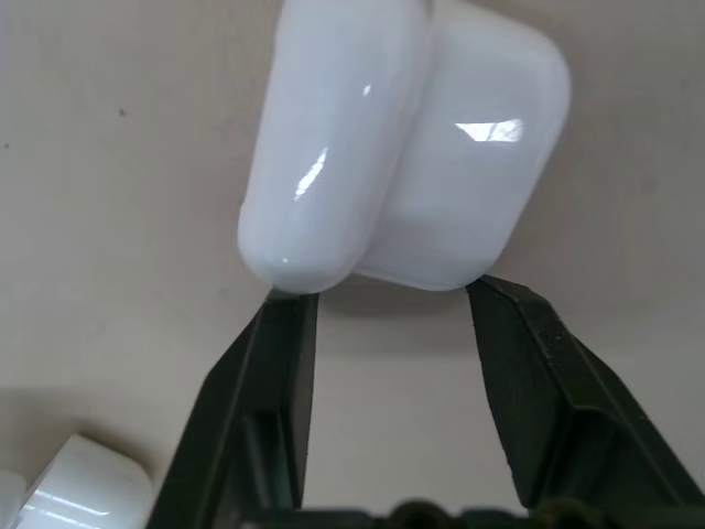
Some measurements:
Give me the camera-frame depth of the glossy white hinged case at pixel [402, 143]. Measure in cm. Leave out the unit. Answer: 6.6
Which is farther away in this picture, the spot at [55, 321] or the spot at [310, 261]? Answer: spot at [55, 321]
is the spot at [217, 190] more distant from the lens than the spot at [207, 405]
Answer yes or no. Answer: Yes.
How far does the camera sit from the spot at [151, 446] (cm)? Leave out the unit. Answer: 13.0
